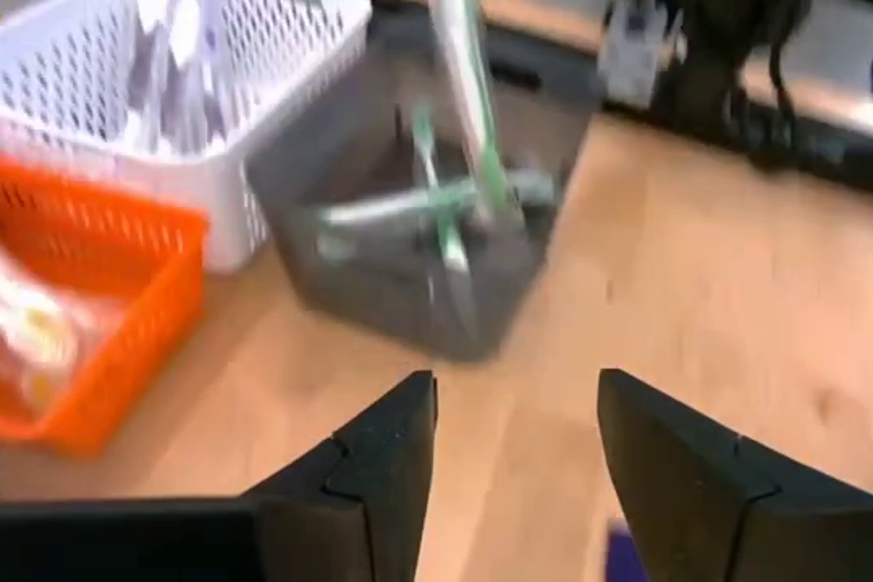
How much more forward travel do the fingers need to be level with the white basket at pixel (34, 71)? approx. 7.7 inches
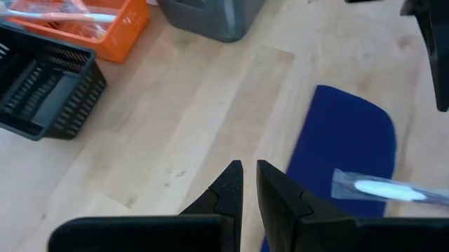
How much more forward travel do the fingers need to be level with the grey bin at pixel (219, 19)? approx. 7.9 inches
